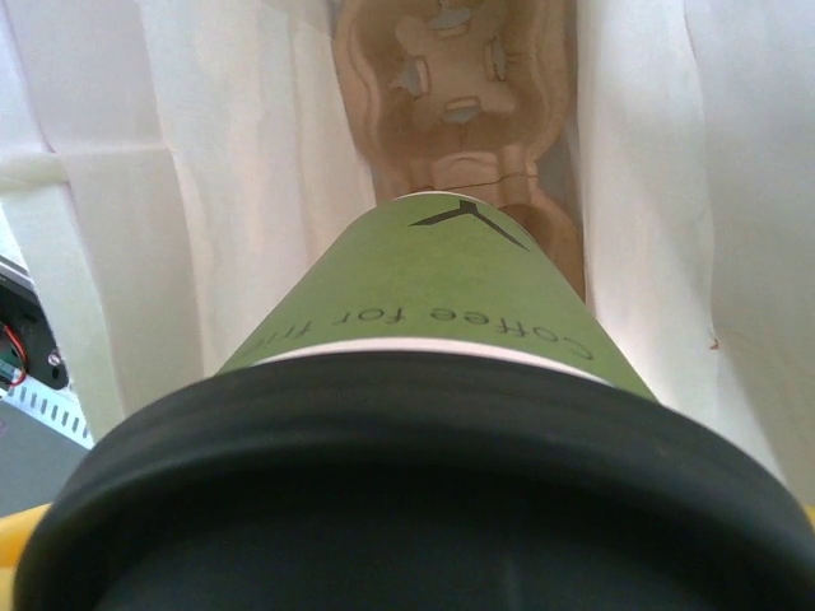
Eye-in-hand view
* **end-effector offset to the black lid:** left by 0.6 cm, up by 1.5 cm, back by 1.1 cm
